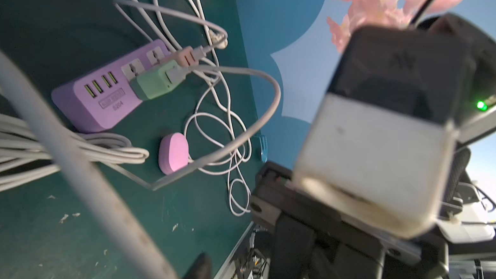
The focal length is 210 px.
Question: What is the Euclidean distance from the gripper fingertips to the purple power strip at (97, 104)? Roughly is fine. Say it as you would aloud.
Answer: twenty-one centimetres

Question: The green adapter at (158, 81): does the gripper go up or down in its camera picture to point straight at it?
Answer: up

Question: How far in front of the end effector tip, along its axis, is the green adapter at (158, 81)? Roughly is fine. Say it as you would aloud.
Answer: seventeen centimetres

